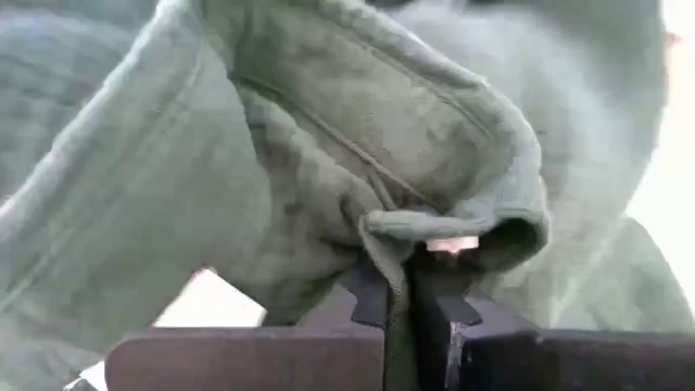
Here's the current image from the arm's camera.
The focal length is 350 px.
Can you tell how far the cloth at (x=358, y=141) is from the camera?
Close to 0.10 meters.
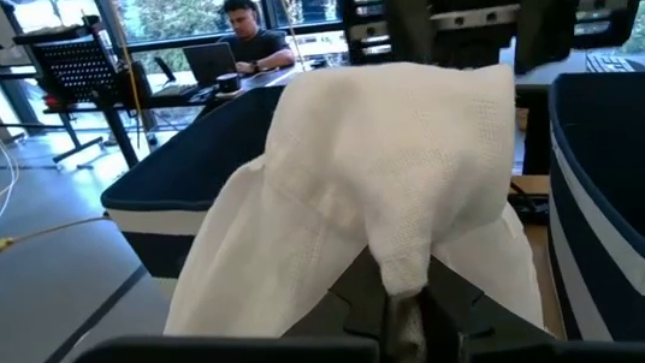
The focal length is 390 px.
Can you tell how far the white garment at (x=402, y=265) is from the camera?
Close to 0.08 meters.
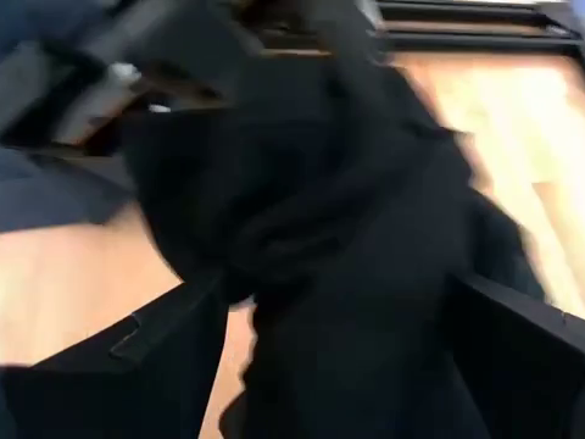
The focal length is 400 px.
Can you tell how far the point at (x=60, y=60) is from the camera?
Close to 0.12 meters.
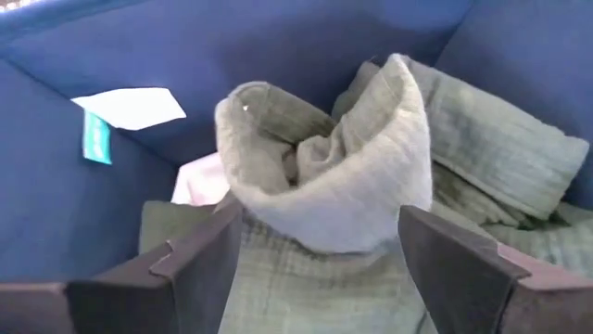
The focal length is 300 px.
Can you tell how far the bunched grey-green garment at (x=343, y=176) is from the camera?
Close to 0.12 meters.
